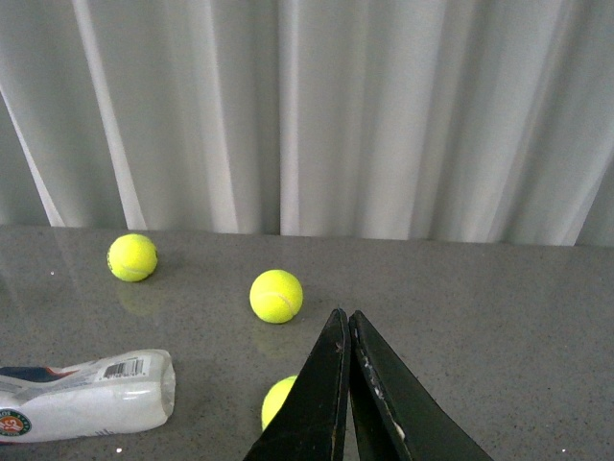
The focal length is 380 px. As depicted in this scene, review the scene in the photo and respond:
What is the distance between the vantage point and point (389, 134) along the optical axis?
1.989 ft

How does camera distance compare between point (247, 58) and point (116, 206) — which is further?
point (116, 206)

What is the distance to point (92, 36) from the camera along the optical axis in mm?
505

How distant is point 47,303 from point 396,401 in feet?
1.958

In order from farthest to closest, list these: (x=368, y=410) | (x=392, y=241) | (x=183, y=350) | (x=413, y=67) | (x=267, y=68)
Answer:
(x=392, y=241) > (x=267, y=68) > (x=413, y=67) > (x=183, y=350) > (x=368, y=410)

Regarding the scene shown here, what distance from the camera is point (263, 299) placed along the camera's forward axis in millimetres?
467

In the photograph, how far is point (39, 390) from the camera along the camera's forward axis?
329mm

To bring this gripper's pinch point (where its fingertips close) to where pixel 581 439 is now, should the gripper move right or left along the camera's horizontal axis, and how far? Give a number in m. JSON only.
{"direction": "right", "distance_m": 0.261}

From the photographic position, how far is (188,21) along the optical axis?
0.526m

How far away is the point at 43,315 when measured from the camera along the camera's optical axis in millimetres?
503

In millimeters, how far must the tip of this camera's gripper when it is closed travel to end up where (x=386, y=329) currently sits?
416

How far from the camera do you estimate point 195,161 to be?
0.665 m

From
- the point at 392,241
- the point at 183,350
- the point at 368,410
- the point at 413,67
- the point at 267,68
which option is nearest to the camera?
the point at 368,410

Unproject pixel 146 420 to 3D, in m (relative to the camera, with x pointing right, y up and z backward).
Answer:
(-0.148, -0.170, -0.348)

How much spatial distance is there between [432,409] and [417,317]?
0.473 meters

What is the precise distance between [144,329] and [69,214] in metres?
0.348

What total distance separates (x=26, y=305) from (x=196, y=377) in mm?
287

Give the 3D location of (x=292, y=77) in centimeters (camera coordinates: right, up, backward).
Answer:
(-2.2, 22.4, -54.0)

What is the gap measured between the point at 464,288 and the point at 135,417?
0.463m

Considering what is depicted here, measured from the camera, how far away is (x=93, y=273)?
585 mm

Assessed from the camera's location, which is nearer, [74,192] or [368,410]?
[368,410]

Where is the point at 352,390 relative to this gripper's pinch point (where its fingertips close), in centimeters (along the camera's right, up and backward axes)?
(0.3, -1.4, 1.2)

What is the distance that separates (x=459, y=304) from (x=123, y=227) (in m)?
0.613

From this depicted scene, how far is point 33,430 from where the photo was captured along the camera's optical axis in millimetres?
315

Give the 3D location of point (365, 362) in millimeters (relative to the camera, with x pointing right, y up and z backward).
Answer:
(12, -26, -79)

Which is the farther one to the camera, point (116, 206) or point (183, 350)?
point (116, 206)

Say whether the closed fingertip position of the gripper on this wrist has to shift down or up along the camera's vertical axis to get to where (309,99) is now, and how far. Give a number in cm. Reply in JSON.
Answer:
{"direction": "up", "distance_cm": 22.3}
